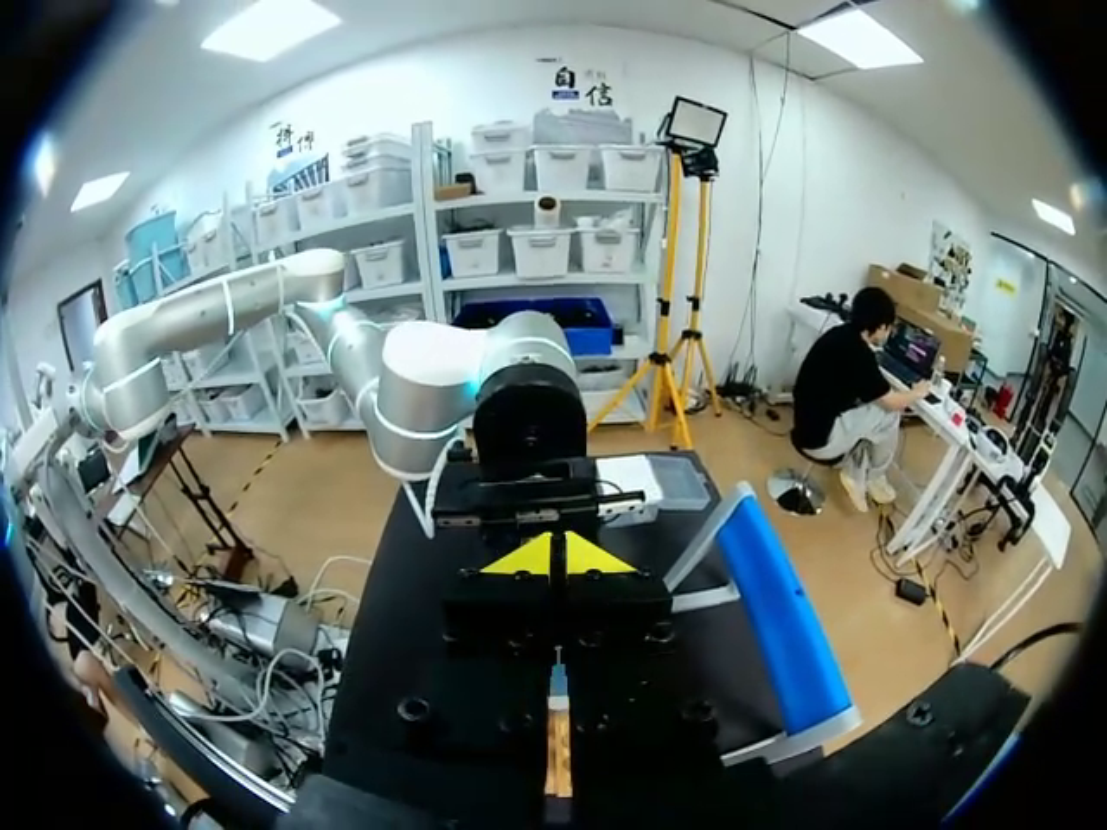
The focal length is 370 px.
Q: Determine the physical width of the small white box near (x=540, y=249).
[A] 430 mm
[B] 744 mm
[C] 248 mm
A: [C]
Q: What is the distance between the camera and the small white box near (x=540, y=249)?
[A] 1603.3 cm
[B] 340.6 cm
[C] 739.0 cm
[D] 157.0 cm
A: [D]
